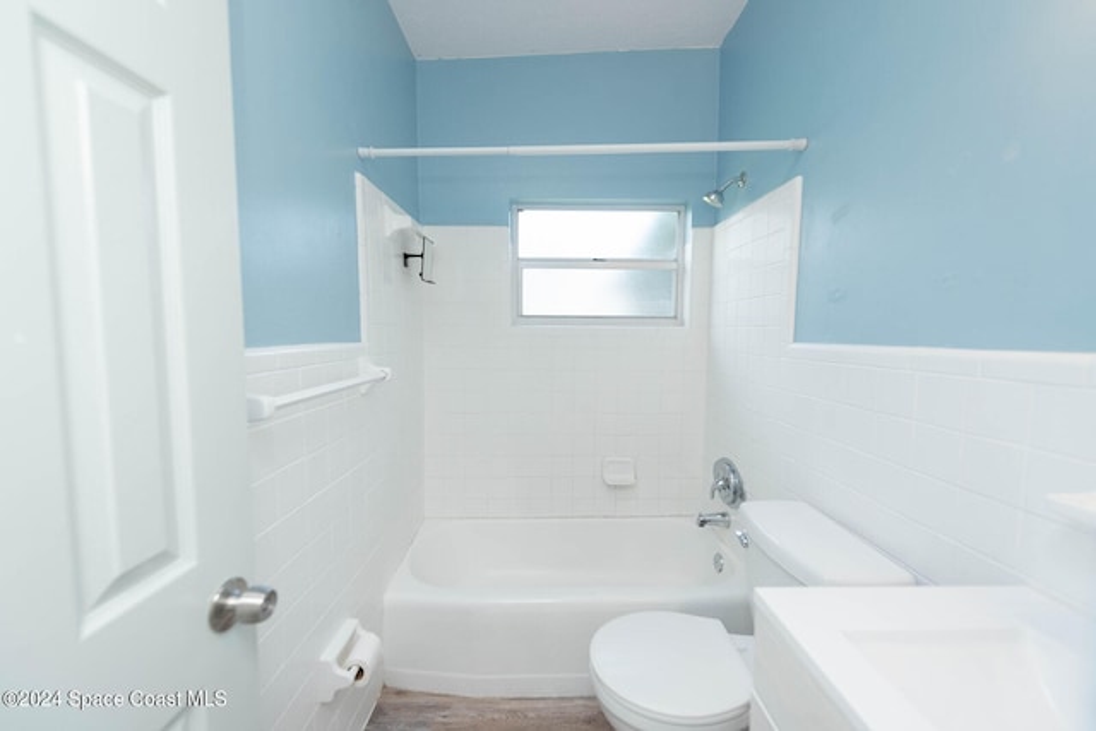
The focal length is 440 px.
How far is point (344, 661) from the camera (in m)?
1.234
